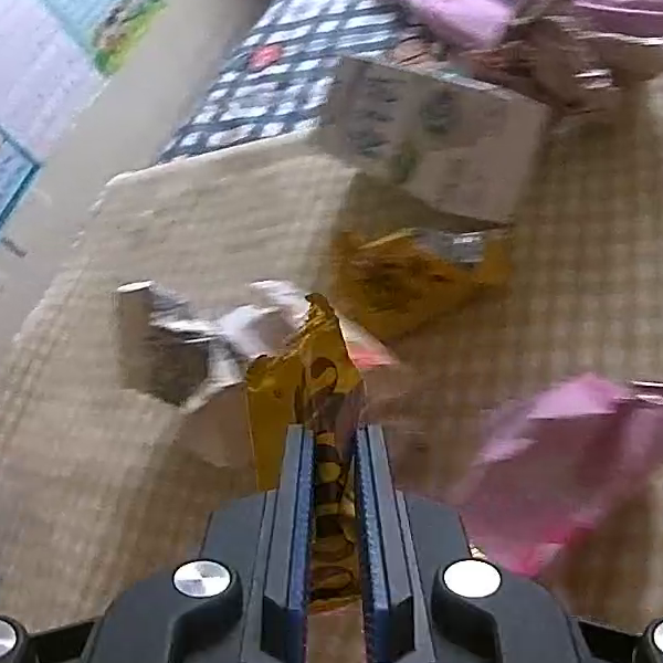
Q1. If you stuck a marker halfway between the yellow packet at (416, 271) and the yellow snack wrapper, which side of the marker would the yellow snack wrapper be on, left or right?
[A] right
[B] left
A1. B

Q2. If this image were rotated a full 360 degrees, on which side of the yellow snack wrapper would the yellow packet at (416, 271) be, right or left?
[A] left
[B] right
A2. B

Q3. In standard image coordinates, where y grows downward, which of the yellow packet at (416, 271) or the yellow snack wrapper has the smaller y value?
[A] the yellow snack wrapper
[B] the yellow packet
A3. B

